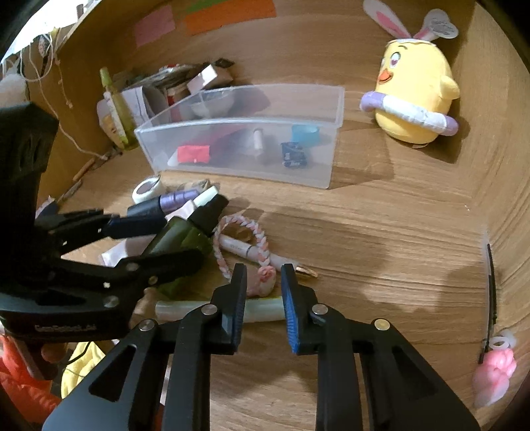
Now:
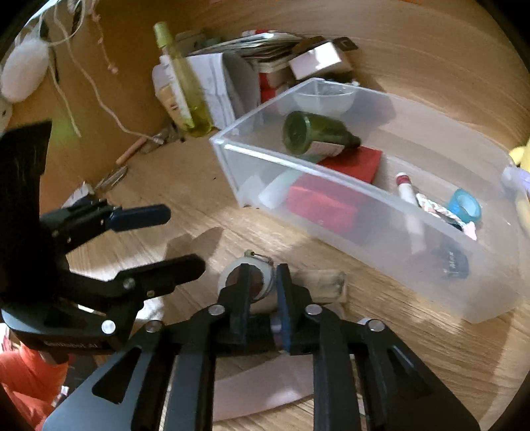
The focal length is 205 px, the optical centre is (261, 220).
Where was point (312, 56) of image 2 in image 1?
[200, 77]
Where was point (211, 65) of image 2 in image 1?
[136, 95]
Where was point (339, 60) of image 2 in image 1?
[216, 75]
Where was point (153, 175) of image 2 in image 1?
[102, 178]
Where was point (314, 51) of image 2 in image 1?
[201, 74]
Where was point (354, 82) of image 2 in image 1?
[231, 86]
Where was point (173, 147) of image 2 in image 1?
[114, 159]
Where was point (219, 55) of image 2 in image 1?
[141, 88]
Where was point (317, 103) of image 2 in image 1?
[204, 108]
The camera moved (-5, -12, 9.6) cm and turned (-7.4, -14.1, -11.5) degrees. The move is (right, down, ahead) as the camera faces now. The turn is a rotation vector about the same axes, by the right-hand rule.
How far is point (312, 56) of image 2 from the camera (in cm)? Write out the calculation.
Match in image 1: (200, 77)
Lens distortion: too large to triangulate
Estimated depth ≈ 20.1 cm
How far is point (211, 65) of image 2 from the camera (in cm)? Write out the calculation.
Match in image 1: (136, 95)
Lens distortion: too large to triangulate
Estimated depth ≈ 20.5 cm
